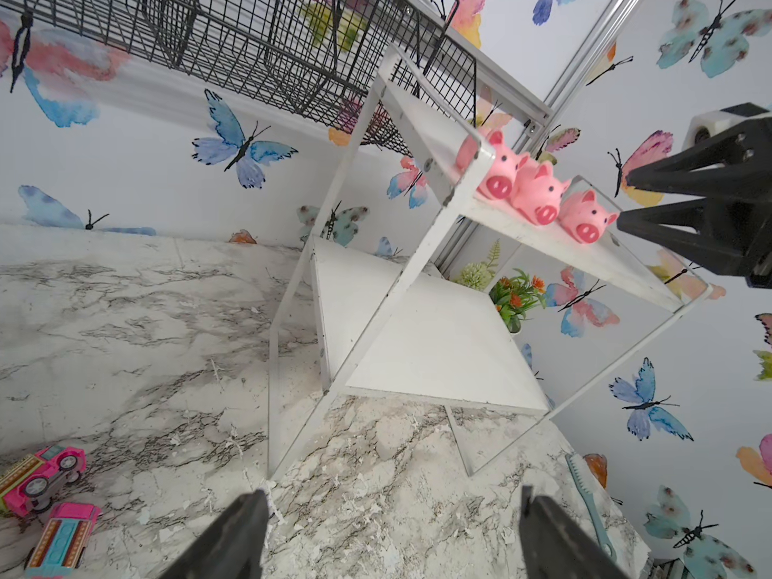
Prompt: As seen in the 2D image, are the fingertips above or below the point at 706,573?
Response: above

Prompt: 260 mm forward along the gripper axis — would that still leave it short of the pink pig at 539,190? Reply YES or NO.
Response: NO

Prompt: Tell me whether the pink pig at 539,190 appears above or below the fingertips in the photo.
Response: above

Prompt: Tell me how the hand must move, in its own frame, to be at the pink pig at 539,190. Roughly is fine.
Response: 9 cm to the right / 5 cm up / 16 cm forward

